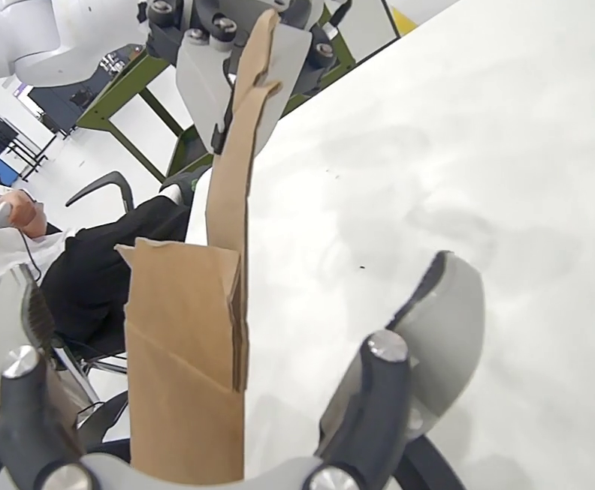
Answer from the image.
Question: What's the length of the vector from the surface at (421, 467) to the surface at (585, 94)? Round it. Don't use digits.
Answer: Thirty-five centimetres

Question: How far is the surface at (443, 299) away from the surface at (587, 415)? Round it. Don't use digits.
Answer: Eighteen centimetres

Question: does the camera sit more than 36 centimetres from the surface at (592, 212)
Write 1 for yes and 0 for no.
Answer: 0

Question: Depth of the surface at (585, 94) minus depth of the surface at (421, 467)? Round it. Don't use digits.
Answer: Twenty-three centimetres

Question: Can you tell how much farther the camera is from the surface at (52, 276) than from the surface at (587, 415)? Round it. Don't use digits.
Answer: Thirty-five centimetres

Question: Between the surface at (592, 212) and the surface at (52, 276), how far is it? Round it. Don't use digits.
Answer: Sixty-nine centimetres

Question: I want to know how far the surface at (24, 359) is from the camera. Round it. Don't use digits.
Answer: Seven centimetres

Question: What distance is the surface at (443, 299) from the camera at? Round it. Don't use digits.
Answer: Nine centimetres

